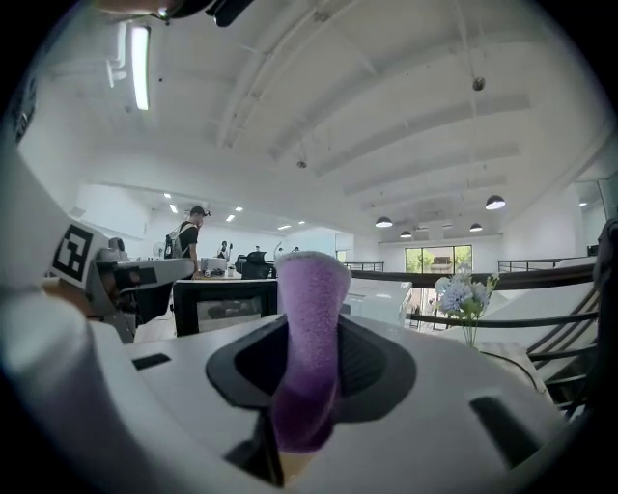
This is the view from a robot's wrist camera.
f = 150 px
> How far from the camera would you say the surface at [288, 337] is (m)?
0.09 meters
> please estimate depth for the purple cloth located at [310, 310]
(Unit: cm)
9 centimeters
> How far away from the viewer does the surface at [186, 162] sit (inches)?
85 inches
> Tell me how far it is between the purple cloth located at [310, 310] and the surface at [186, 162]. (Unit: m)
3.59 meters
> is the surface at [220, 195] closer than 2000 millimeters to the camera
No
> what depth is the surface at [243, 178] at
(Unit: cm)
292 centimeters
